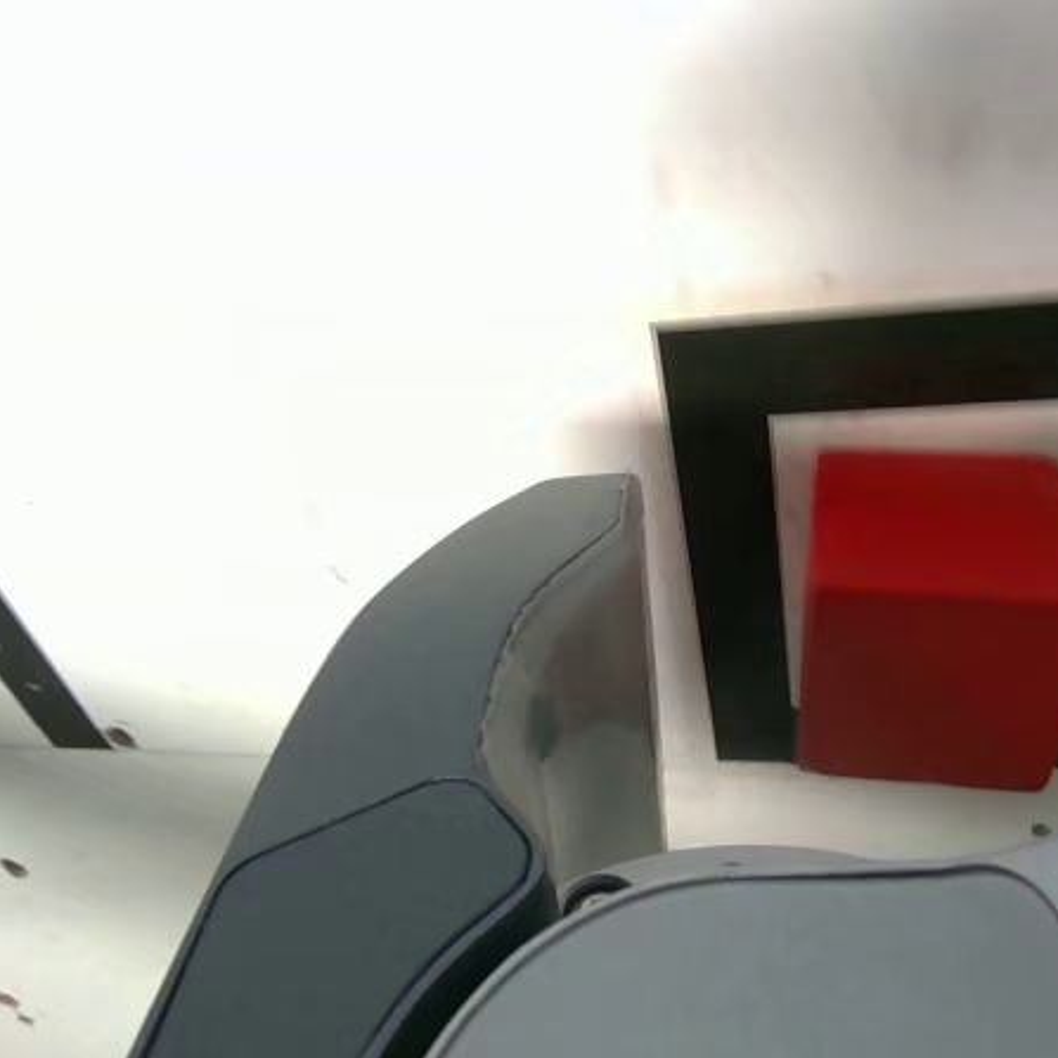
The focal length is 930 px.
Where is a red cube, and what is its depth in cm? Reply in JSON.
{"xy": [957, 602], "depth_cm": 12.9}
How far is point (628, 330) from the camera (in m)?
0.154
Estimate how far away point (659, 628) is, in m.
0.194
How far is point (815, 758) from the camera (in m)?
0.153
